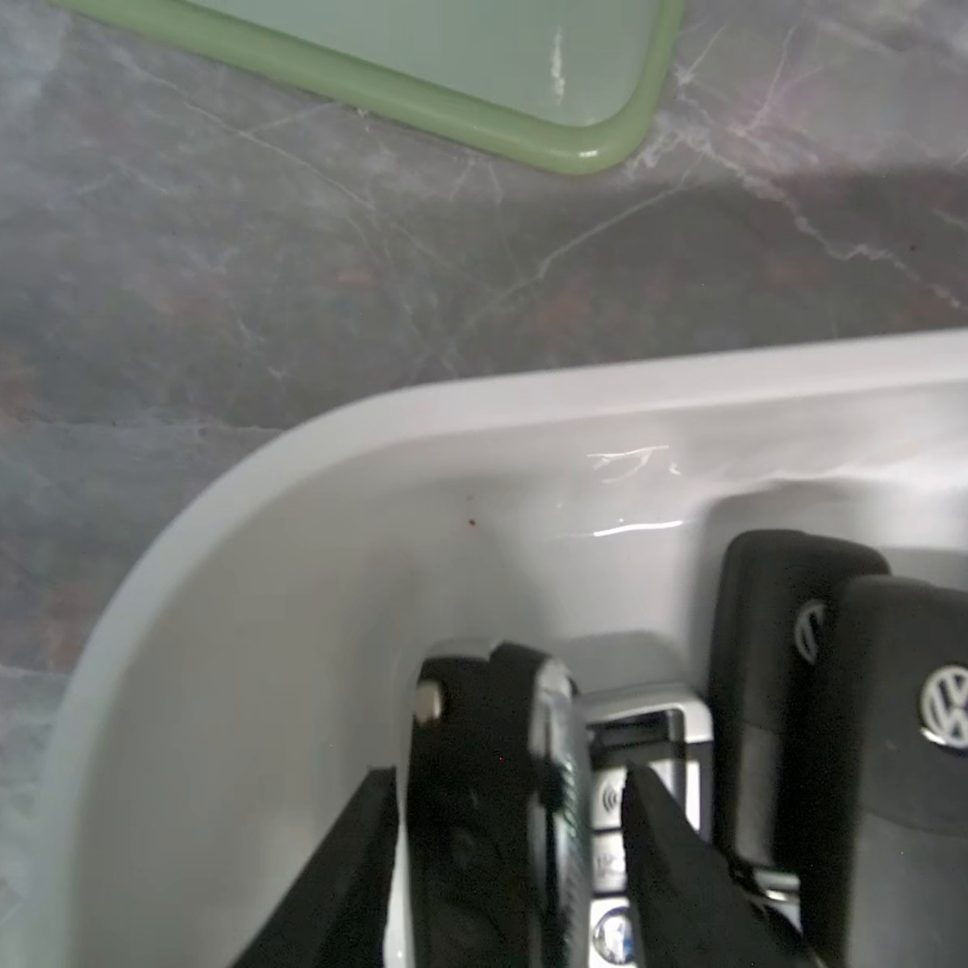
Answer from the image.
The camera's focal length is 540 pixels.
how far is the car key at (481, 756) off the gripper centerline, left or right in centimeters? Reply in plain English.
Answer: I'd say 0.6 cm left.
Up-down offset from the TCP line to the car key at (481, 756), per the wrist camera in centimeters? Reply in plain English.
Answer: Jog 1.1 cm up.
